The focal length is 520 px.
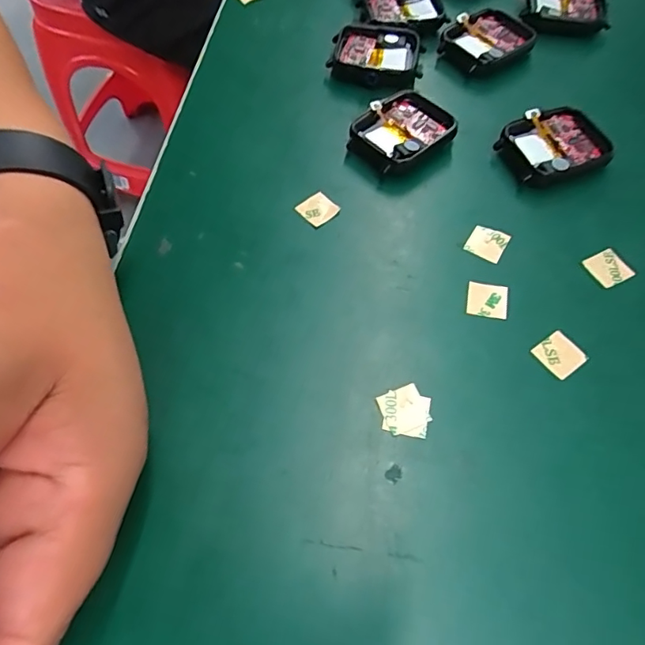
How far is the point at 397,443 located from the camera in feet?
0.591

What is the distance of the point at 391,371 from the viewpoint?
19.2 centimetres

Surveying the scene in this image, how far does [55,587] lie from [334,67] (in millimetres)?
255

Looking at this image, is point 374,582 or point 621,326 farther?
point 621,326

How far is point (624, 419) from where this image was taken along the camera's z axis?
0.180 m

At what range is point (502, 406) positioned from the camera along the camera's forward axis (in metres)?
0.185

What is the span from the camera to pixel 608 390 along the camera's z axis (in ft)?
0.613

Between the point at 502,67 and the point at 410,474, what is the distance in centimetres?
22.4

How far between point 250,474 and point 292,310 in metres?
0.066

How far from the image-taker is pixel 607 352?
19.6cm

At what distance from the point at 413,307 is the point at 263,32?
0.197 m

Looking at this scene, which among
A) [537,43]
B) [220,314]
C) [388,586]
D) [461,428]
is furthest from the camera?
[537,43]

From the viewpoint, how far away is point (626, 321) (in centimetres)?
20.2

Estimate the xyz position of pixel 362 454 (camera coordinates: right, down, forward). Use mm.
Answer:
(14, 45, 177)

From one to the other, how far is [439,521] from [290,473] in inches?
1.96

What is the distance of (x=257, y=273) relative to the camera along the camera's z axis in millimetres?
215

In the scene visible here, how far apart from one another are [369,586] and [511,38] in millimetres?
277

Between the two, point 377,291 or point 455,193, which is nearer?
point 377,291

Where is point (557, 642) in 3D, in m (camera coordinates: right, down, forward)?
(0.067, 0.091, 0.149)

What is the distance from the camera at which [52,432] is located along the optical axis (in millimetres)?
128

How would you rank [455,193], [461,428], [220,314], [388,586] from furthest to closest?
[455,193], [220,314], [461,428], [388,586]

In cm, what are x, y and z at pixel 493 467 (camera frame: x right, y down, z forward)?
(5.7, 4.8, 17.4)

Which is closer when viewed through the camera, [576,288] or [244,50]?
[576,288]
